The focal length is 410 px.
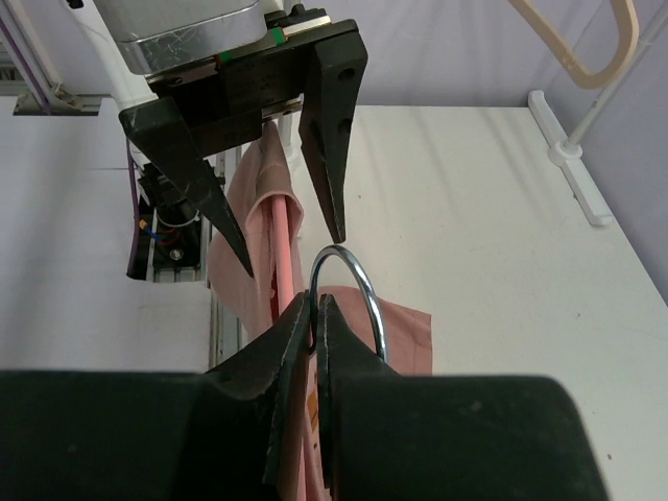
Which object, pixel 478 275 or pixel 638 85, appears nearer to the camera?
pixel 478 275

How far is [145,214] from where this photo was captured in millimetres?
642

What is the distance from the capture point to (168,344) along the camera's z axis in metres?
0.56

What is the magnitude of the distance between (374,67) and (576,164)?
45.5cm

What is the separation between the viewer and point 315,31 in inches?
6.68

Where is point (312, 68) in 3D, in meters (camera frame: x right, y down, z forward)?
(-0.010, -0.084, 0.181)

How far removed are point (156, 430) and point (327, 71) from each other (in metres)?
0.17

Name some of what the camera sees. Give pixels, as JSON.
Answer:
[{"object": "hanger", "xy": [379, 317]}]

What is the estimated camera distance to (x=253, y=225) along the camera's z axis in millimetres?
217

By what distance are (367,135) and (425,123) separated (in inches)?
5.32

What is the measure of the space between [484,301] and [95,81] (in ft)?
2.68

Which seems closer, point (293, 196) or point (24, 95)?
point (293, 196)

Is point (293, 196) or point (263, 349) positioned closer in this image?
point (263, 349)

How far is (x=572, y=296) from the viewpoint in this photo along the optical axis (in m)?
0.67

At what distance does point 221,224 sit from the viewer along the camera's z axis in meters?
0.21

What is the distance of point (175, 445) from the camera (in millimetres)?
31

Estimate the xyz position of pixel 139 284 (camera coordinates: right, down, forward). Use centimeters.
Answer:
(-28.9, 4.1, 60.1)

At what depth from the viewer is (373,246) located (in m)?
0.68
